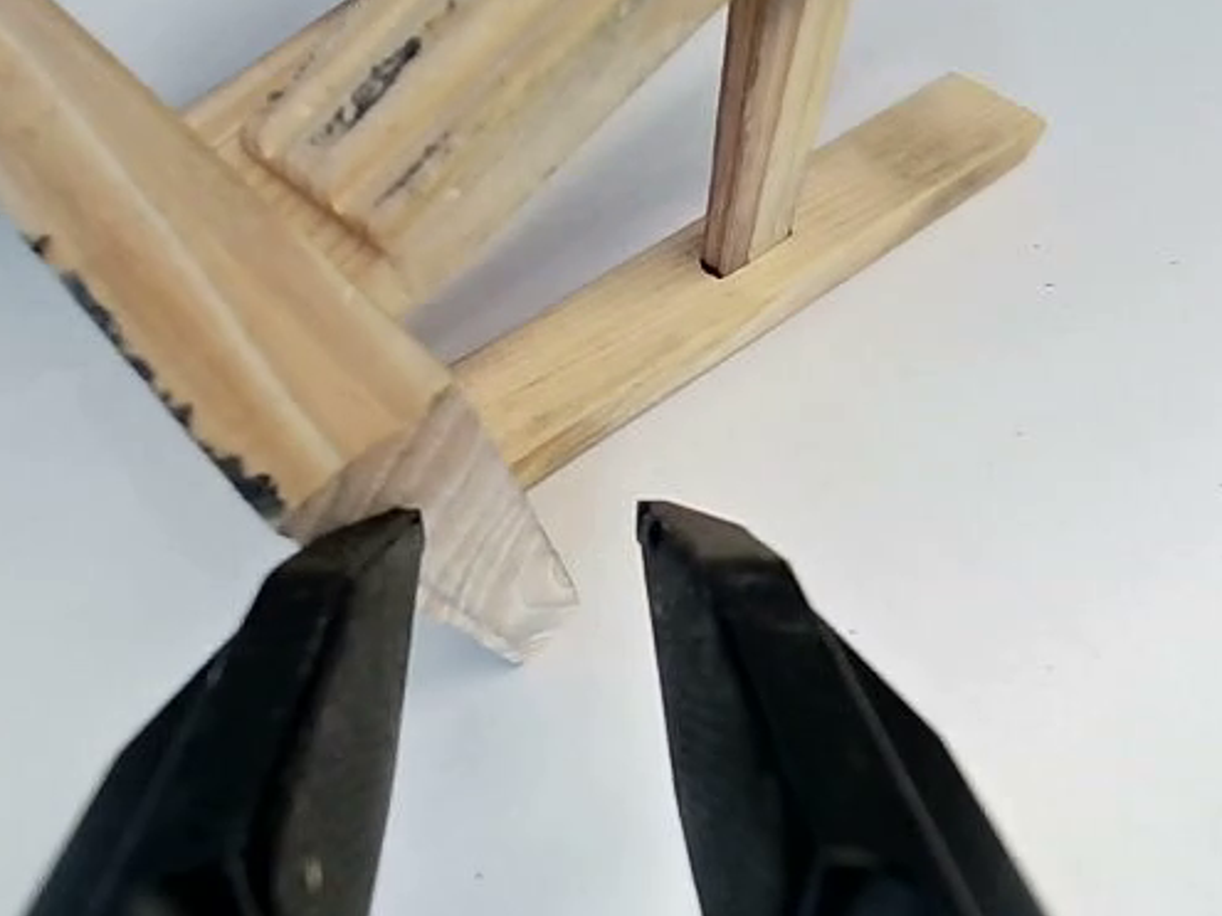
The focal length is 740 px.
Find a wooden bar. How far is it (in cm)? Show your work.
Location: (791, 13)
Endpoints: (727, 48), (830, 75)
Apparent size = sqrt((830 - 727)^2 + (75 - 48)^2) = 106 px
True size ≈ 2.5 cm
Distance = focal length * true size / apparent size = 740 * 2.5 / 106 = 17.5 cm
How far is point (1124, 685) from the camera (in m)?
0.167
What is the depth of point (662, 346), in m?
0.208
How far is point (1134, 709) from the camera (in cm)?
16.4
